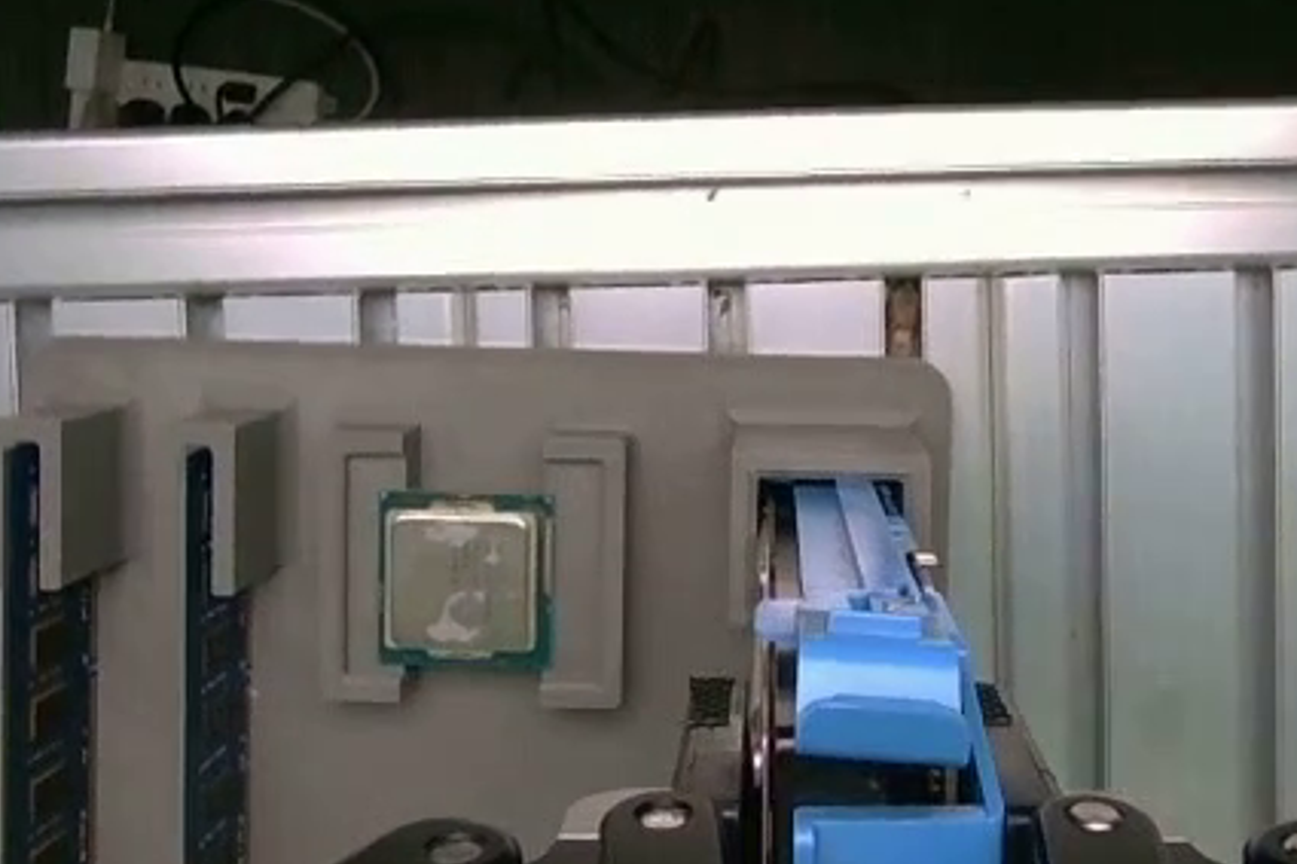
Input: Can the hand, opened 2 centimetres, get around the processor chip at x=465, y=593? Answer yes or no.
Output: No.
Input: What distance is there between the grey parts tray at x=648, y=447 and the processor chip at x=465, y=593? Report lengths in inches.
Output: 1.9 inches.
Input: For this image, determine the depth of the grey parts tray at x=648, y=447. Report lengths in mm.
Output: 267 millimetres.
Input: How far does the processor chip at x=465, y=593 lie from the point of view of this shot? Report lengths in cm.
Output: 25.7 centimetres.
